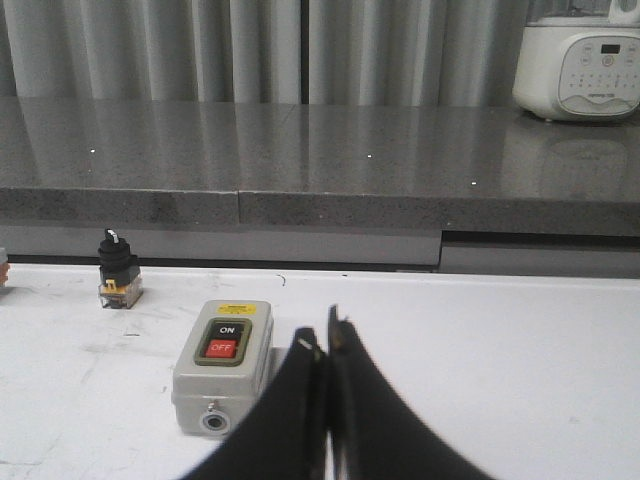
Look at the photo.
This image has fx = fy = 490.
### Which way should the end effector shift to line up with the switch box at (221, 374), left or right?
left

### What's the approach-axis offset to the switch box at (221, 374) from the fingertips? Answer in millimeters. Digits only.
169

### To point directly at the switch box at (221, 374), which way does the arm need to shift in the wrist camera view, upward or downward?
down

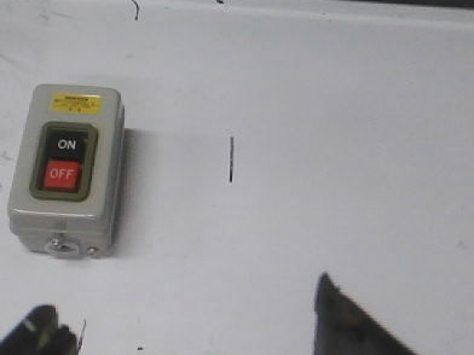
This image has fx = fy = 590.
### Which way should the end effector shift to line up with the switch box at (64, 192), left or right?
left

### What's the approach-axis offset to the switch box at (64, 192) from the fingertips? Answer in millimeters. Digits only.
210

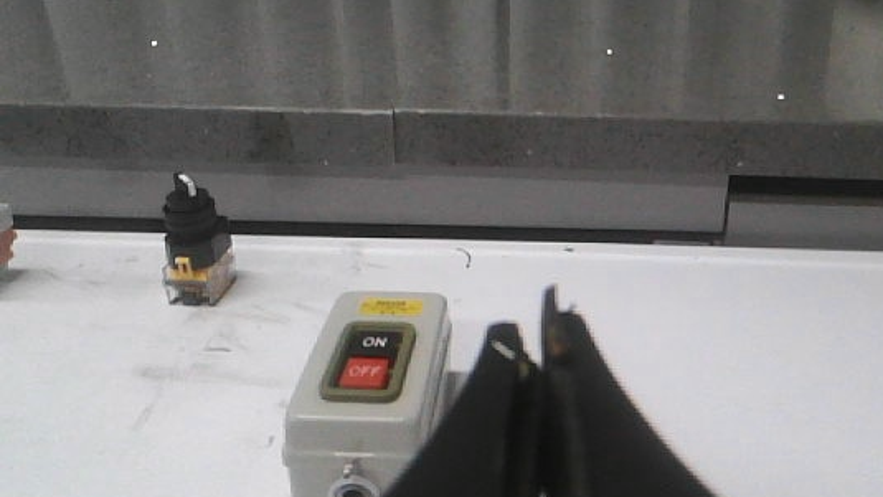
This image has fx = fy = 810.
### Which way should the end effector shift to line up with the switch box at (365, 410), left or right?
left

### What's the approach-axis offset to the switch box at (365, 410) from the fingertips? Answer in millimeters. Digits only.
171

